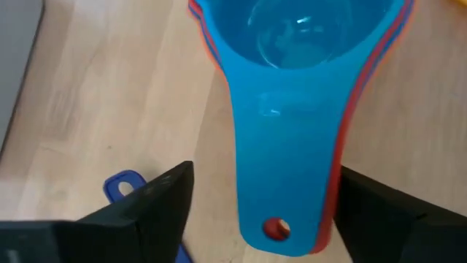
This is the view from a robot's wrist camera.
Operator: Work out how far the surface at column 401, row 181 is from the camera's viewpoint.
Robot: 11.9cm
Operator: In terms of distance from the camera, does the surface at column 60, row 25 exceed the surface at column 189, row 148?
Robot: yes
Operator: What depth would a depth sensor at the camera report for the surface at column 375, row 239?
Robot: 7.0cm
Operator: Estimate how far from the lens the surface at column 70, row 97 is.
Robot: 18.7cm
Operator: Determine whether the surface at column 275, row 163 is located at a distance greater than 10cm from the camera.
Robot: no
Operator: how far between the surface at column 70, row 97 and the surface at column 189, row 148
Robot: 11.4cm
